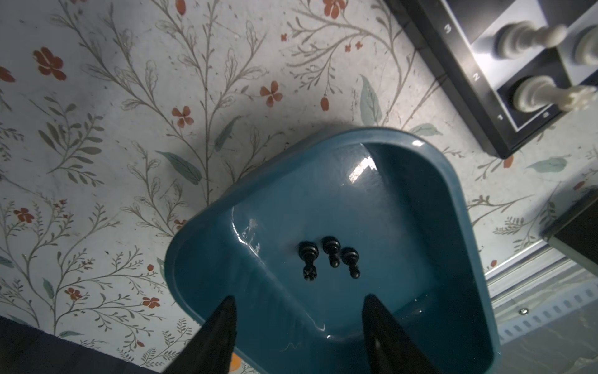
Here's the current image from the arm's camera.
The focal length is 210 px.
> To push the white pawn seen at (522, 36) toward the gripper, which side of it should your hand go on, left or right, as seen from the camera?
right
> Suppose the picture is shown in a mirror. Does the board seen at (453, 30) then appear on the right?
no
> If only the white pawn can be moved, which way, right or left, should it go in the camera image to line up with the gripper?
left
